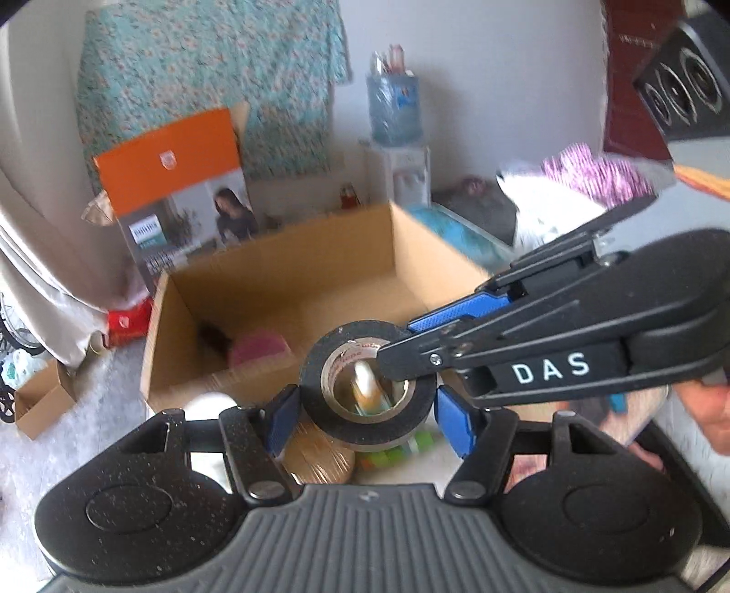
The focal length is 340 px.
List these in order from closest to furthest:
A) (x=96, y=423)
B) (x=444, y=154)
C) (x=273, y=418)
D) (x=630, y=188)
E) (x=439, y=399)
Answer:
1. (x=273, y=418)
2. (x=439, y=399)
3. (x=630, y=188)
4. (x=96, y=423)
5. (x=444, y=154)

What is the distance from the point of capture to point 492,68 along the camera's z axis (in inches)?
63.45

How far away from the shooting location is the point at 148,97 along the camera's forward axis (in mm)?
1121

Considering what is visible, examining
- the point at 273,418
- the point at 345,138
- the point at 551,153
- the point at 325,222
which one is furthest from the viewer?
the point at 551,153

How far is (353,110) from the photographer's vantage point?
1565 mm

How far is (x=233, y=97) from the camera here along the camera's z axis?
51.49 inches

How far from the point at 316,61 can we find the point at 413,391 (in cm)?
176.6

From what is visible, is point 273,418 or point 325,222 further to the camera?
point 325,222

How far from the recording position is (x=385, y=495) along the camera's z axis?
58 mm

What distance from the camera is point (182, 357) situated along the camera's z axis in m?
0.330

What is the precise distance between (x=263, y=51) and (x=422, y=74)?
0.861 metres

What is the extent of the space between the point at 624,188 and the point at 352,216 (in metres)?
0.530

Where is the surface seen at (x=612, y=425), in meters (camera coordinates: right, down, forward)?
(0.253, 0.117, 0.269)

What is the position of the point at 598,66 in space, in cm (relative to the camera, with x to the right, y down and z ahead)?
(194.1, -205.5, 177.0)

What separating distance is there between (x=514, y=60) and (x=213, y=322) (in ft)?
7.669

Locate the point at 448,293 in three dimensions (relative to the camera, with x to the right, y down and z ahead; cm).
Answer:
(9.1, -2.0, 37.3)

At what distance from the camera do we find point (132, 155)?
2.422 ft

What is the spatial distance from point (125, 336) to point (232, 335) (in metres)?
1.053

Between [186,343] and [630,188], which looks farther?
[630,188]

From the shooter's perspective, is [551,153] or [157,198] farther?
[551,153]

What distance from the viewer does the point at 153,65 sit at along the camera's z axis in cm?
103.6

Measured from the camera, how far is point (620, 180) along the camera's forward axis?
486mm

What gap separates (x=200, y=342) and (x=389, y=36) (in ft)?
5.880
